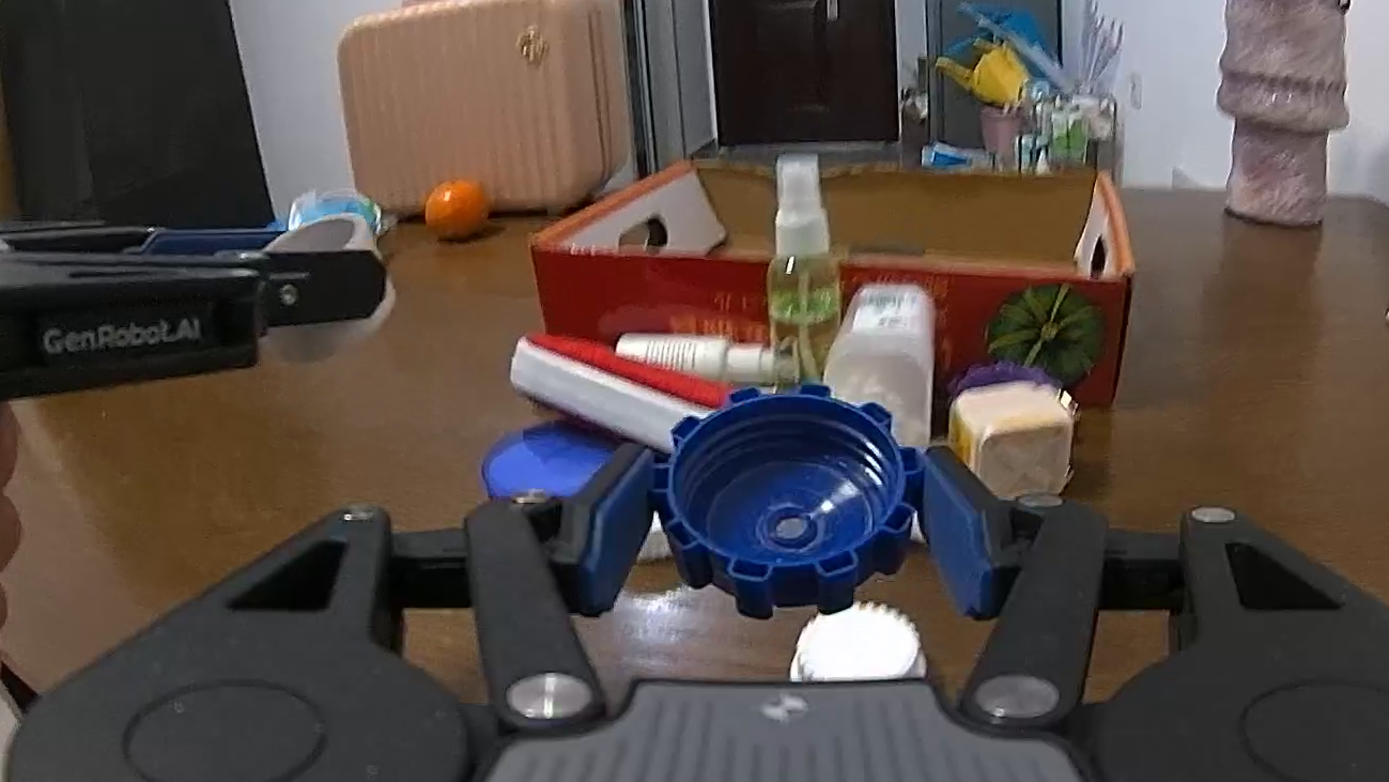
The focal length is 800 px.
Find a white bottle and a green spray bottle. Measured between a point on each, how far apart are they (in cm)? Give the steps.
White bottle: at (882, 361), depth ~ 30.5 cm
Green spray bottle: at (804, 275), depth ~ 33.7 cm
Difference in the image plane ~ 4.4 cm
Depth difference = 33.7 - 30.5 = 3.2 cm
Straight-line distance = sqrt(difference in the image plane**2 + depth difference**2) = sqrt(4.4**2 + 3.2**2) = 5.4 cm
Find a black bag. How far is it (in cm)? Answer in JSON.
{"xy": [134, 104], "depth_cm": 47.3}
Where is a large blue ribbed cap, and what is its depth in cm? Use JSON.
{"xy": [788, 494], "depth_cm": 13.8}
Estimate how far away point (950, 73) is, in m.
2.951
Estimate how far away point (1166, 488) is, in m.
0.301
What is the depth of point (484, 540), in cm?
8.4
